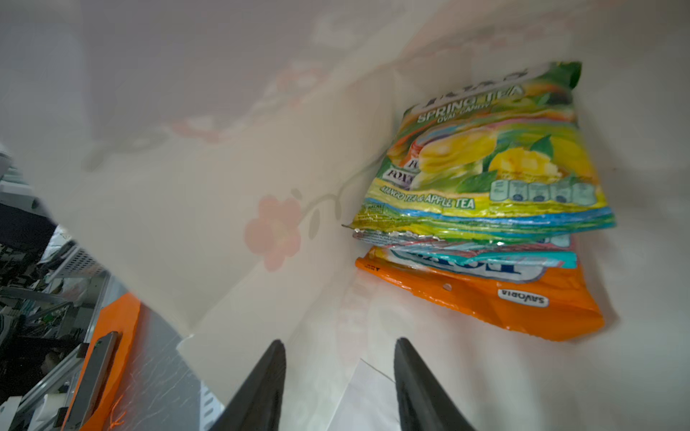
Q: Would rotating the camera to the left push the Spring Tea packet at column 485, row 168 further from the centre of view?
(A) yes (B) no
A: (A)
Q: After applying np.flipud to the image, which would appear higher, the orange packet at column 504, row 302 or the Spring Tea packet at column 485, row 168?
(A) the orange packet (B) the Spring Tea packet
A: (A)
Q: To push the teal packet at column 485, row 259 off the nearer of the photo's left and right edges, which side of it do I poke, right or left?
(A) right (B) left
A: (B)
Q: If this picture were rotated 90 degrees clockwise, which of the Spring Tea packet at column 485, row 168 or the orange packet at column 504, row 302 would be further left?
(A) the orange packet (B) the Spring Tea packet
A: (A)
